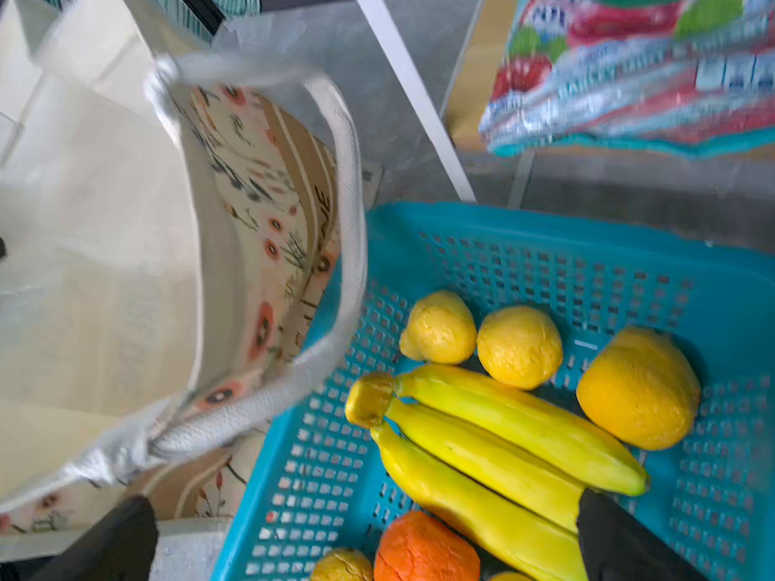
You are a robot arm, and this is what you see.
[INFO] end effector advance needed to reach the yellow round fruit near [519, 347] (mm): 174
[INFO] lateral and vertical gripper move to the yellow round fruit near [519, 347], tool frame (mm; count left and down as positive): [-110, 84]
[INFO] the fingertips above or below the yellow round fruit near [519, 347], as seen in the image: below
